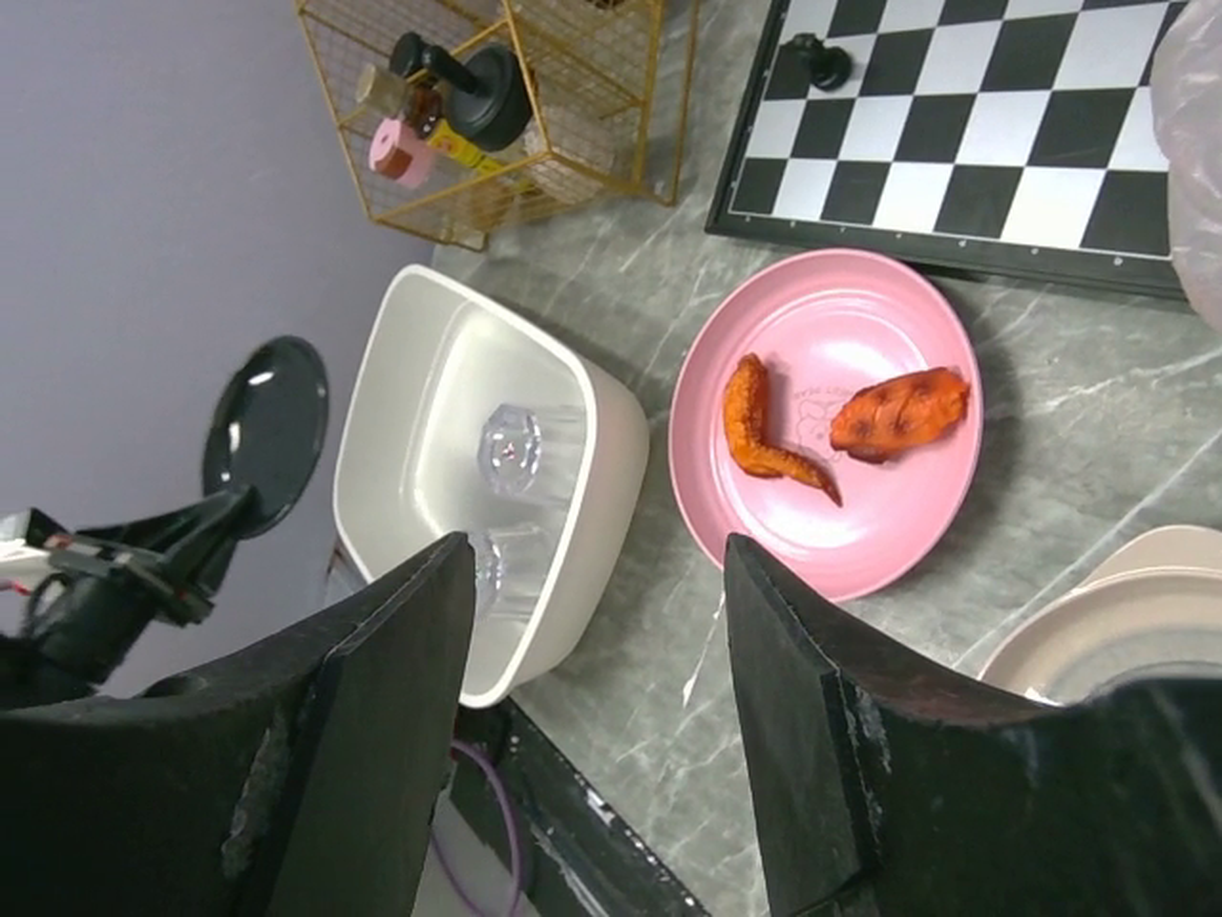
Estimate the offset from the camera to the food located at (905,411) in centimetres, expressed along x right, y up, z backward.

(14.3, 2.2, -38.2)

